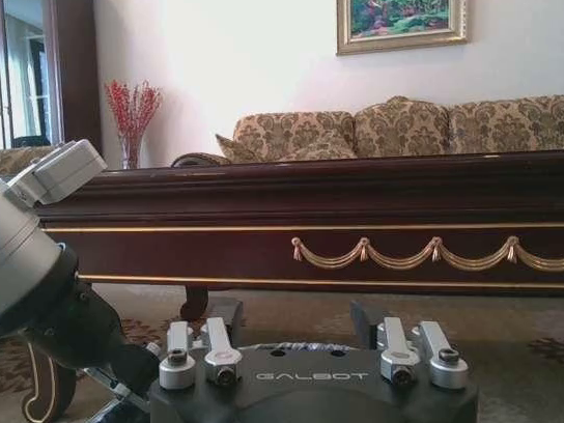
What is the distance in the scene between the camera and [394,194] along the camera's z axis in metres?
0.627

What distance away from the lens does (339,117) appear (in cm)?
241.5

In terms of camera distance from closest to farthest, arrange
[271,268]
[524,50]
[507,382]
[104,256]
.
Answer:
1. [271,268]
2. [104,256]
3. [507,382]
4. [524,50]

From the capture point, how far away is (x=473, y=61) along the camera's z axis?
2501 millimetres

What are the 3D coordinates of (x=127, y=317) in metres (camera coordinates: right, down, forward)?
(-0.588, 0.404, 1.520)

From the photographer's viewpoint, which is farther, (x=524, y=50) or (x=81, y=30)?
(x=81, y=30)

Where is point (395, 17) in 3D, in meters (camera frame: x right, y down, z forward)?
(0.713, -1.223, 2.575)

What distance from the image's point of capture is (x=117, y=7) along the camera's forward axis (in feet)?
9.778

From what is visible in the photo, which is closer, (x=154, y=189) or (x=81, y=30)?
(x=154, y=189)

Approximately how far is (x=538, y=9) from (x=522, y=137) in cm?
86.9

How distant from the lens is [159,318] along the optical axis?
1.500 metres

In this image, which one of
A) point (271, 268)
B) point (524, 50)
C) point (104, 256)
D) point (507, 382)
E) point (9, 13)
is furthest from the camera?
point (9, 13)

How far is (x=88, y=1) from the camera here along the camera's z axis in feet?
9.652

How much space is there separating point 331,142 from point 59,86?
6.007 feet

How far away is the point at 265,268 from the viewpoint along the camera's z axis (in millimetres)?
690

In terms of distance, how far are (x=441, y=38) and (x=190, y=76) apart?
1.680 metres

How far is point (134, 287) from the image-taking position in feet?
6.551

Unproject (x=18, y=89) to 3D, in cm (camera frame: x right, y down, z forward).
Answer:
(-183.7, -84.9, 280.4)

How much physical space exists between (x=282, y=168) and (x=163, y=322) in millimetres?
1042

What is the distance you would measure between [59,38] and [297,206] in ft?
8.975

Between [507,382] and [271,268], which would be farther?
[507,382]

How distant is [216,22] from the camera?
9.286ft

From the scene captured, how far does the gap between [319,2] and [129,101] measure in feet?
4.754
